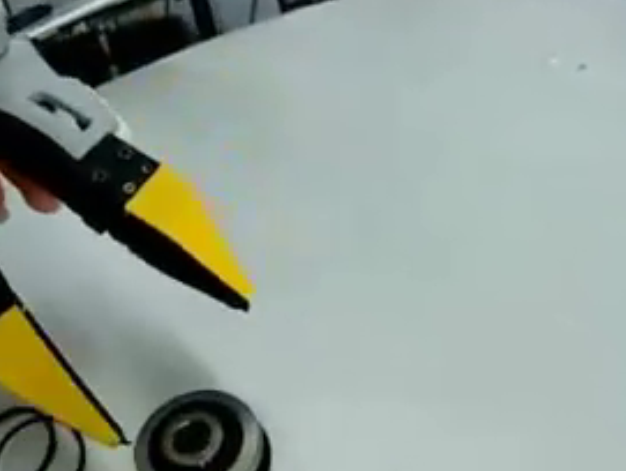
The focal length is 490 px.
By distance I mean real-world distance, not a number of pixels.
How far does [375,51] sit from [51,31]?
1.414 ft

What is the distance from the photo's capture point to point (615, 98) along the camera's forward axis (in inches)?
13.78

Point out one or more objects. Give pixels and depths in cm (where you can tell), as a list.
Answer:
- rings (26, 458)
- wheel (202, 449): 13.6 cm

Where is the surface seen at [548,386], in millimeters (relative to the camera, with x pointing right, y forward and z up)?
(87, 158, -53)

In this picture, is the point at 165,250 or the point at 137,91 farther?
the point at 137,91

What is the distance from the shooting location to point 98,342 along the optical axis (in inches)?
8.00

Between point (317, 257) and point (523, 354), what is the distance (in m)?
0.105

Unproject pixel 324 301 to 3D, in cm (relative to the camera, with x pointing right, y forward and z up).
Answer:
(0.5, 20.9, -2.8)

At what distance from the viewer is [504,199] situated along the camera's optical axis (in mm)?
251

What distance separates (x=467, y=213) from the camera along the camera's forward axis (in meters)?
0.246

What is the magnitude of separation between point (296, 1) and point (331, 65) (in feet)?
5.983

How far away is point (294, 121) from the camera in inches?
14.52

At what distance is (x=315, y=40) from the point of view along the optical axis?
0.568 metres

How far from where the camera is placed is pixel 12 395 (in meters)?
0.181

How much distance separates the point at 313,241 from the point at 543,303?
0.376ft

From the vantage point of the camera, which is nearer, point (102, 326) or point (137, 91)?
point (102, 326)

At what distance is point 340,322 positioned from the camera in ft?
0.649
